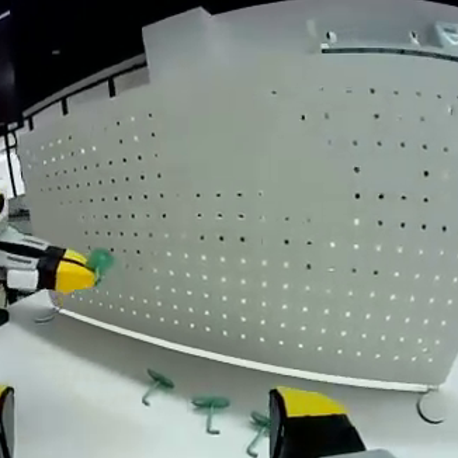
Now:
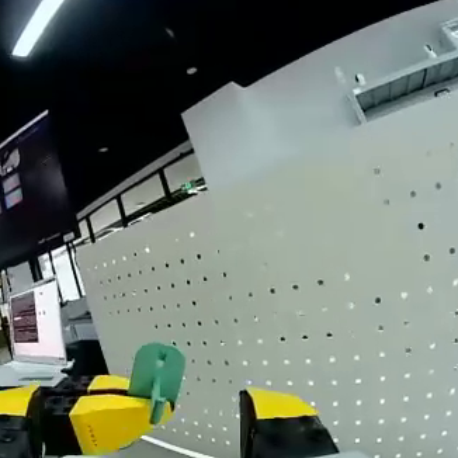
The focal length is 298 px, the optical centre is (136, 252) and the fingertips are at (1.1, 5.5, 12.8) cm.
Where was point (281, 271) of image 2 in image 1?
[206, 179]
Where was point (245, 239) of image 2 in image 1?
[177, 141]
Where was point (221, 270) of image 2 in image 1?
[155, 171]
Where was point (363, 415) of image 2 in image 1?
[267, 316]
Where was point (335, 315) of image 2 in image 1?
[249, 224]
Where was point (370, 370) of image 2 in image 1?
[275, 276]
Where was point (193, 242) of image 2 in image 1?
[126, 136]
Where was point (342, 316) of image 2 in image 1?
[254, 226]
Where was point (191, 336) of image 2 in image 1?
[124, 228]
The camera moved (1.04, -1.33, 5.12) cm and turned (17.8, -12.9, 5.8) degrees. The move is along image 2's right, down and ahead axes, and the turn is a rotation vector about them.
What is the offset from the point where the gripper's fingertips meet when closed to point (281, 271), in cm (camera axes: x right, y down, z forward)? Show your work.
In image 1: (206, 179)
Lens distortion: too large to triangulate
Depth ≈ 25.7 cm
Right of the camera ≈ 13.7 cm
Down from the camera ≈ 1.8 cm
From the fingertips = (right, down, depth) - fingertips = (13.7, 1.8, 25.7) - (1.1, 5.5, 12.8) = (12.6, -3.7, 12.9) cm
Between the fingers? no
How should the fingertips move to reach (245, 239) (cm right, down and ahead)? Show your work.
In image 1: (177, 141)
Lens distortion: small
Corrected for the turn = (177, 141) rotated by (-17.8, 12.9, -5.8) degrees = (237, 229)
Parallax in y = 229 - 239 = -10 px
Pixels from centre = 229 - 252 = -23 px
Depth = (focal length × move down - pixels from centre × move ahead) / parallax = (298 × (-1.33) - (-23) × 5.12) / (-10) = (-396.34 - (-117.76)) / (-10) = -278.58 / (-10) = 27.9 cm
Right of the camera ≈ 10.6 cm
Down from the camera ≈ -1.3 cm
From the fingertips = (right, down, depth) - fingertips = (10.6, -1.3, 27.9) - (1.1, 5.5, 12.8) = (9.5, -6.8, 15.1) cm
Between the fingers? no
